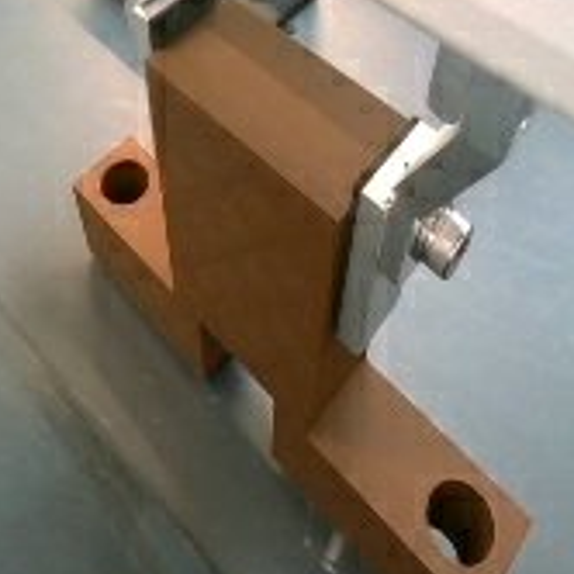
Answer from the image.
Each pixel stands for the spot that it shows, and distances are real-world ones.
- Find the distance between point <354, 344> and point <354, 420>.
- 3.9 centimeters
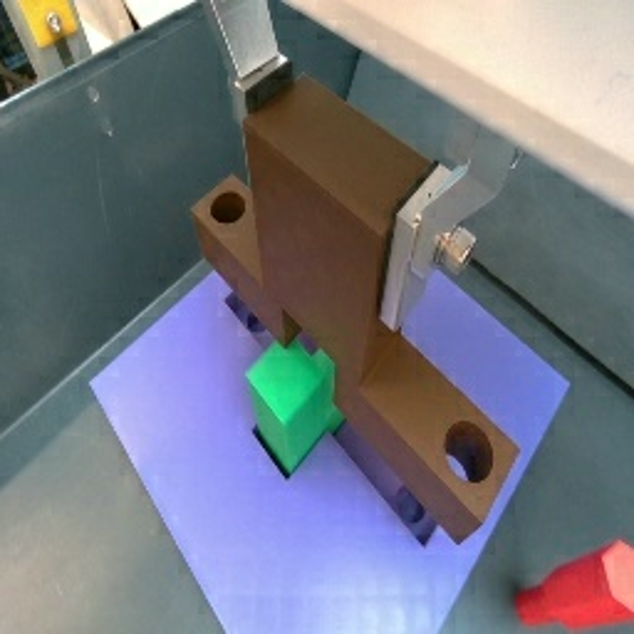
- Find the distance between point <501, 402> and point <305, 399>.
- 13.8 centimeters
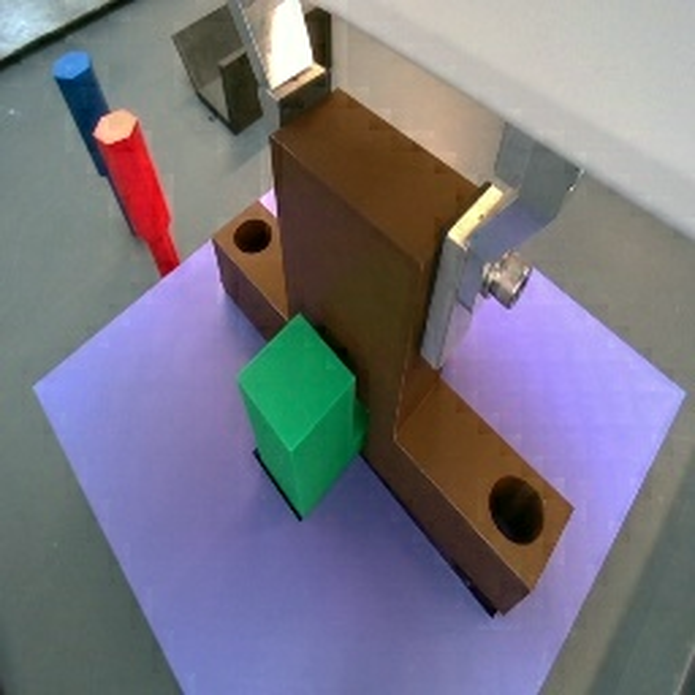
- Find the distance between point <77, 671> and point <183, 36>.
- 37.5 centimeters
